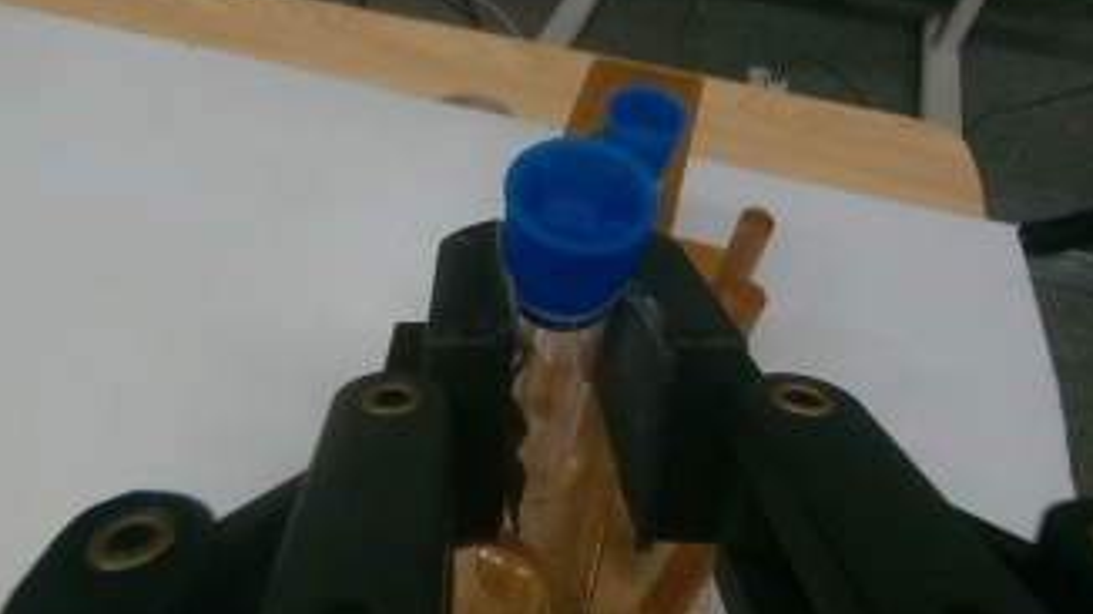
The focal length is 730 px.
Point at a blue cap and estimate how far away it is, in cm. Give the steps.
Location: (578, 189)
Edge pixels: (580, 139), (580, 323)
Apparent size = 323 − 139 = 184 px
Real size ≈ 1.9 cm
Depth = focal length × real size / apparent size = 730 × 1.9 / 184 = 7.5 cm
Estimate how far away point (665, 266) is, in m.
0.084
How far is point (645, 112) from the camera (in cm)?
14.6
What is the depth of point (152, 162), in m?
0.326
